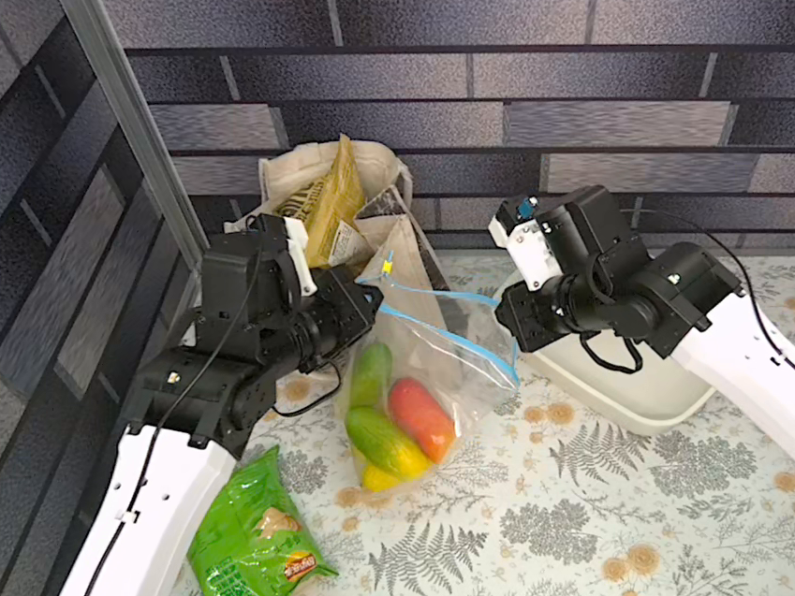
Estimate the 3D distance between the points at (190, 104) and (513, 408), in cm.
67.4
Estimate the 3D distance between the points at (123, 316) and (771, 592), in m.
0.993
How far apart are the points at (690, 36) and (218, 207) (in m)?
0.818
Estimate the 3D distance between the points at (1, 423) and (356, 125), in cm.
62.1
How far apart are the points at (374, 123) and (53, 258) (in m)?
0.483
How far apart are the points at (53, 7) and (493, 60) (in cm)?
57.8
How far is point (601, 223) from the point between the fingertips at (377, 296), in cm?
27.2
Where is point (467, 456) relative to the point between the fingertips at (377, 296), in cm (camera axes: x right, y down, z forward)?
8.7, 22.4, 26.2
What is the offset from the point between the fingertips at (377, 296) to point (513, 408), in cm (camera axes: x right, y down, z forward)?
15.5, 16.1, 30.9
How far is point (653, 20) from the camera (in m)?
0.951
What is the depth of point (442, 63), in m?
0.995
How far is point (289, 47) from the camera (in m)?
0.970
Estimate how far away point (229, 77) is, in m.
1.006
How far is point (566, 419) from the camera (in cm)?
102.4
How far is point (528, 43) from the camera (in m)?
0.971
